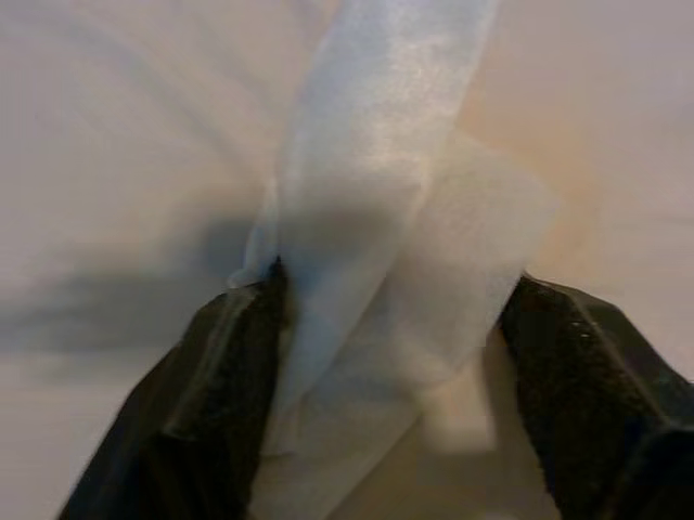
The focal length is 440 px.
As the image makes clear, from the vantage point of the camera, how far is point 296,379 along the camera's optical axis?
0.295 feet

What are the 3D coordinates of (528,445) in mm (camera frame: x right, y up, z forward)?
(37, -38, 88)

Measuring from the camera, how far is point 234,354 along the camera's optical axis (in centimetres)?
6.8

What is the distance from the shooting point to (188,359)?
0.066 meters

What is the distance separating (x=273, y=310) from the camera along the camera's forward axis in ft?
0.282

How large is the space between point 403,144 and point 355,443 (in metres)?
0.063

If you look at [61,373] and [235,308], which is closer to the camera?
[235,308]

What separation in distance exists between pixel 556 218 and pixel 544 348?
33 mm

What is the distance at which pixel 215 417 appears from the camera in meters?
0.063

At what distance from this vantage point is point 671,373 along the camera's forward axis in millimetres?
63

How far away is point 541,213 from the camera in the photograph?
0.312 feet

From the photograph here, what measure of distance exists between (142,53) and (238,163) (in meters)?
0.041

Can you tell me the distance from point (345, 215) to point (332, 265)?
1.1 centimetres

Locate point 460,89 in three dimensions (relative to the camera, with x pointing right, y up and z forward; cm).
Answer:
(2.5, 3.7, 9.8)

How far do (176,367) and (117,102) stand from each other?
0.082 metres

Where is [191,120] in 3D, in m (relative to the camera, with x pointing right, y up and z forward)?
(-0.039, 0.034, 0.111)

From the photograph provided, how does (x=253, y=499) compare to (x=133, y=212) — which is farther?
(x=133, y=212)

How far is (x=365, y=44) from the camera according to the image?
9.7 centimetres

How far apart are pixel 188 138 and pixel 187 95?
0.011 metres

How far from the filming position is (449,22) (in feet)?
0.323

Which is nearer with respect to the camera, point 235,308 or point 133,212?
point 235,308
